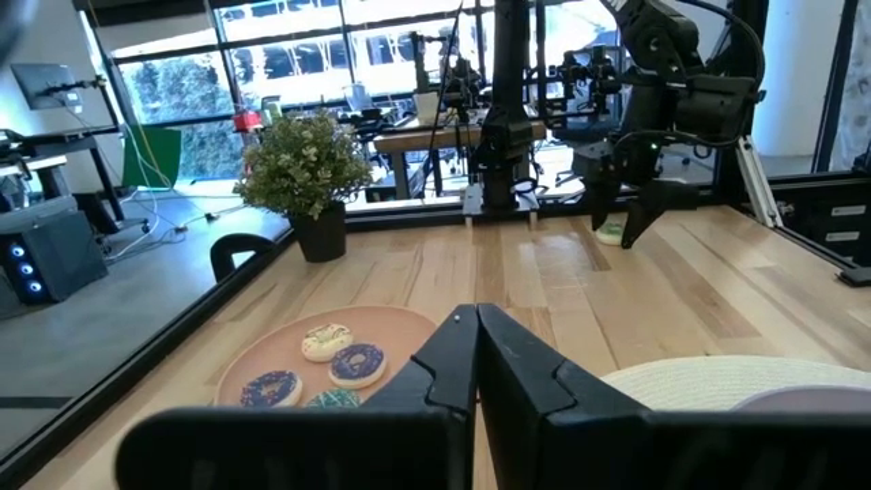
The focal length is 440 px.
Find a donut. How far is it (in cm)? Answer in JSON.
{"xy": [358, 366], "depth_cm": 39.8}
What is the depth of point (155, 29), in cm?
376.0
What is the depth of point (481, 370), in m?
0.087
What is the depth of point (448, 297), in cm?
52.9
